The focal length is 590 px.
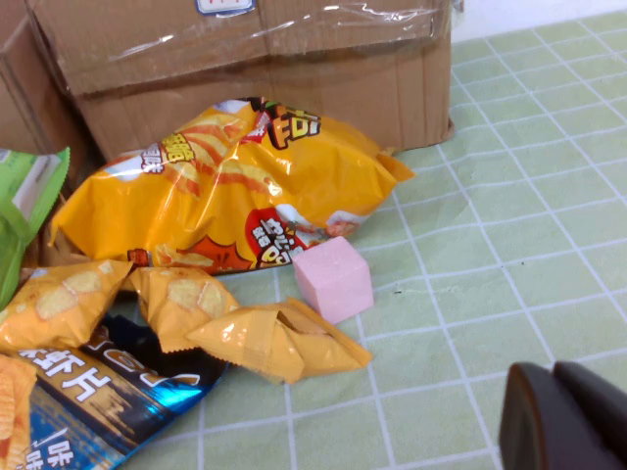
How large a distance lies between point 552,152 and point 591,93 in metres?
0.090

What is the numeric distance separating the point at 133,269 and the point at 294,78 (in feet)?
0.577

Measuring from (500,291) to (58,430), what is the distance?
25.3 centimetres

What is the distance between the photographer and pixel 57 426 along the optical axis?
0.952 feet

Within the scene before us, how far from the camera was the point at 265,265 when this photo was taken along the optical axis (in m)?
0.398

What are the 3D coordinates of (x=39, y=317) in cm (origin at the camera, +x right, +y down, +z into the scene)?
(-14.6, 3.8, 32.1)

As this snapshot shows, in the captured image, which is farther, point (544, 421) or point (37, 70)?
point (37, 70)

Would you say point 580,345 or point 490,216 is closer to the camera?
point 580,345

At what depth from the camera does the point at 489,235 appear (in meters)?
0.393

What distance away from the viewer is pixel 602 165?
42.7 cm

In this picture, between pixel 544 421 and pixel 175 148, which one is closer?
pixel 544 421

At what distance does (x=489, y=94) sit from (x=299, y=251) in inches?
9.43

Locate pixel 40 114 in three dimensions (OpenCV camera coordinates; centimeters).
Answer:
(-19.4, -9.6, 42.8)

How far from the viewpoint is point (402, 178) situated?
1.246 feet

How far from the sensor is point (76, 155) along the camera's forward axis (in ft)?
1.562

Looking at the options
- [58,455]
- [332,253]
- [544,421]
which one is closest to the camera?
[544,421]

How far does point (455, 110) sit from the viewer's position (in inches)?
19.77

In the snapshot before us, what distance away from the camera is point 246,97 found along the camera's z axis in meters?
0.422

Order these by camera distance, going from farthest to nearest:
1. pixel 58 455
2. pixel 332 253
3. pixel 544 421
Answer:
pixel 332 253 → pixel 58 455 → pixel 544 421

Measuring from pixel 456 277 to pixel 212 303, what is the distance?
0.150 metres

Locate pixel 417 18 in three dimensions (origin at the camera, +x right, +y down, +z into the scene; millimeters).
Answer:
(70, -152, 395)

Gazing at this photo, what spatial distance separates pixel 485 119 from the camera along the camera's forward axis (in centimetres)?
48.7

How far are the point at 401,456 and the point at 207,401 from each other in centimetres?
10.9
